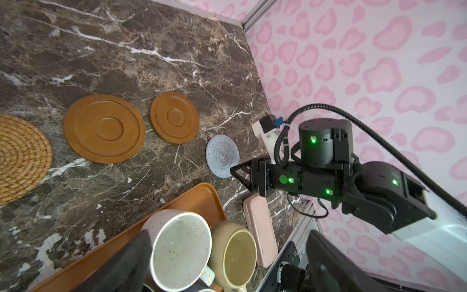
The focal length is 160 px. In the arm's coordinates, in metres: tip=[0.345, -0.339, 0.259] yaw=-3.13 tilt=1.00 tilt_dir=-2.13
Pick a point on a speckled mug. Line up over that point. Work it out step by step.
Speckled mug: at (179, 230)
Going straight down, the gripper lands at: (129, 217)
Error right in the image ~ 0.080 m
Error up in the image ~ -0.023 m
Image right, in the arm's axes = (cos(yaw), sin(yaw)) = (cos(-3.13), sin(-3.13)) = (-1.000, -0.012)
Image up, in the arm's axes = (-sin(yaw), cos(yaw)) = (0.012, -1.000)
Move = error right * image right + error up * image up = 0.080 * (-1.000, -0.012) + (-0.023) * (0.012, -1.000) = (-0.080, 0.022) m
Target = tip + move = (0.345, -0.339) + (-0.080, 0.022) = (0.265, -0.317) m
Distance to move = sqrt((-0.080)**2 + 0.022**2) = 0.083 m
Lined up before moving (within 0.02 m)? 0.083 >= 0.02, so no
